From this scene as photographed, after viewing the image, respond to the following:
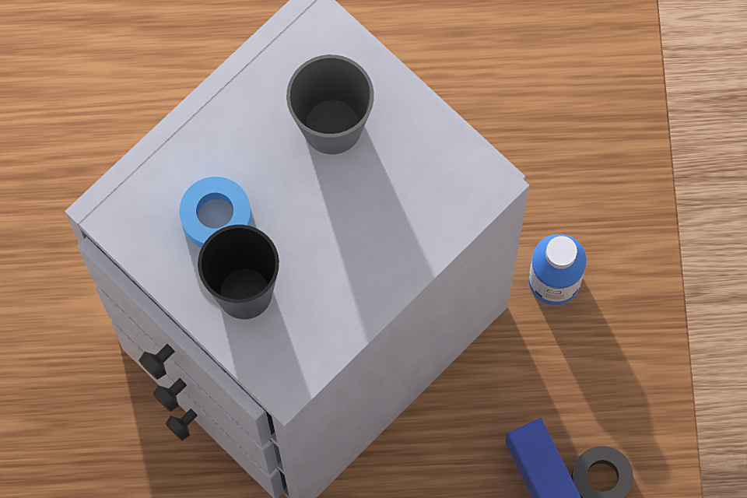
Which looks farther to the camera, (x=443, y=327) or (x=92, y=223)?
(x=443, y=327)

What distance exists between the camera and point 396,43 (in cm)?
261.9

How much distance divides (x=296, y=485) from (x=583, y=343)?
36.4cm

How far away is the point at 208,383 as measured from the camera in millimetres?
2164

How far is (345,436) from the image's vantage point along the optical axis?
235.7 centimetres

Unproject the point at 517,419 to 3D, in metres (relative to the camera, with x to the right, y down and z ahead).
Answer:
(0.146, 0.172, 2.507)

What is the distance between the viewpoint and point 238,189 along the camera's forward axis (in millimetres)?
2120

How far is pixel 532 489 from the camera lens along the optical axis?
2.456 meters

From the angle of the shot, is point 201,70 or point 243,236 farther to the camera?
point 201,70

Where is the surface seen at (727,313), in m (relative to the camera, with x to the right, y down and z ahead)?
(0.456, 0.084, 3.197)

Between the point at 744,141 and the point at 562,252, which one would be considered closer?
the point at 562,252

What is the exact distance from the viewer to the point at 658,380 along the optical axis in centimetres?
251.7

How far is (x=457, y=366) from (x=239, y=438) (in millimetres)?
309

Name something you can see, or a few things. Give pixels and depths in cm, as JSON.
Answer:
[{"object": "cup", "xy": [330, 102], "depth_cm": 215.7}, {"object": "bottle", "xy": [557, 269], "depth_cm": 245.3}]

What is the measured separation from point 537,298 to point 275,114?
489 mm

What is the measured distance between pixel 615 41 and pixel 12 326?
2.287 ft

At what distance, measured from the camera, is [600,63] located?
261.1 cm

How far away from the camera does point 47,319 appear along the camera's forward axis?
99.95 inches
